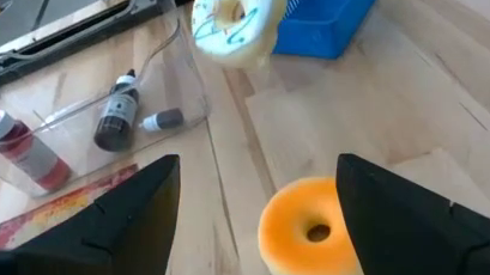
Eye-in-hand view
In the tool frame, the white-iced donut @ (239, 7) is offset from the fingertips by 0.001m to the left, 0.022m up and 0.194m forward.
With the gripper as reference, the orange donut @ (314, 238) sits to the right.
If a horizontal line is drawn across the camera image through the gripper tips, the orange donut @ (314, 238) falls below it.
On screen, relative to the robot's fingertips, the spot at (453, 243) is lower.
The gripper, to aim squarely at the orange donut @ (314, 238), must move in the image down.
